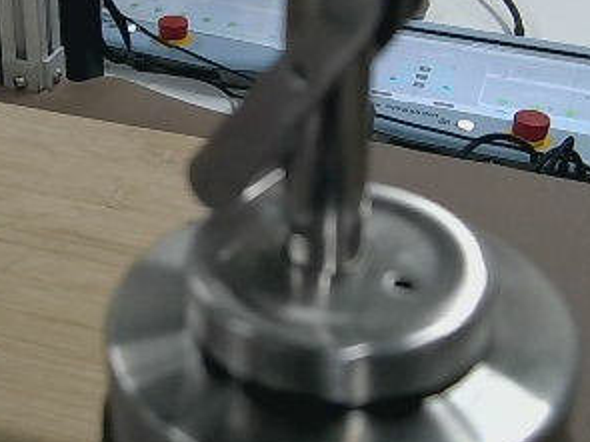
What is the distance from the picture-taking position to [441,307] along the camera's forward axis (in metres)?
0.17

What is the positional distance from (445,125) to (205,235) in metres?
0.61

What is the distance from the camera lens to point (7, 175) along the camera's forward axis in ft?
1.65

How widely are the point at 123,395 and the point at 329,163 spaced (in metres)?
0.06

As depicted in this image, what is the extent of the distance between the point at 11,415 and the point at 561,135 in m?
0.54

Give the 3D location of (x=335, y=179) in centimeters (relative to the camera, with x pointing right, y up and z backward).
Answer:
(0.7, 0.7, -15.9)

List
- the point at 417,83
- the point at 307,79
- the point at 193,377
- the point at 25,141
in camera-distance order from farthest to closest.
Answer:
the point at 417,83, the point at 25,141, the point at 193,377, the point at 307,79

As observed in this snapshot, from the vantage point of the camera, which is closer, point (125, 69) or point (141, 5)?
point (125, 69)

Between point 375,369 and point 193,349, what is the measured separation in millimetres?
35

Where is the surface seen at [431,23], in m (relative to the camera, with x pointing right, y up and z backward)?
(0.139, 0.202, -0.939)

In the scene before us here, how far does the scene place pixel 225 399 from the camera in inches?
6.62

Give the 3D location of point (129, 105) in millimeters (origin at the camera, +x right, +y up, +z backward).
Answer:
(-109, 76, -598)

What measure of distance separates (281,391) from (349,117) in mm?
50

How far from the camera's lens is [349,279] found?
0.17 m

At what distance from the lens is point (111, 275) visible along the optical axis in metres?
0.44

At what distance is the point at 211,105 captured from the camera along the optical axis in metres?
0.82

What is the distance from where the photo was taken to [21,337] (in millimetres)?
405

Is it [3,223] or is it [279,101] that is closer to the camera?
[279,101]

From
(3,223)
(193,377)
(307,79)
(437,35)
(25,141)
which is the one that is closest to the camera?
(307,79)

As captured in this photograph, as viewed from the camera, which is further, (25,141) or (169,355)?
(25,141)

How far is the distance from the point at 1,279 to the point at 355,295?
305 millimetres

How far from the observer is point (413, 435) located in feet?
0.54

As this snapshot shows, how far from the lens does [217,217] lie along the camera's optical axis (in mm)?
183
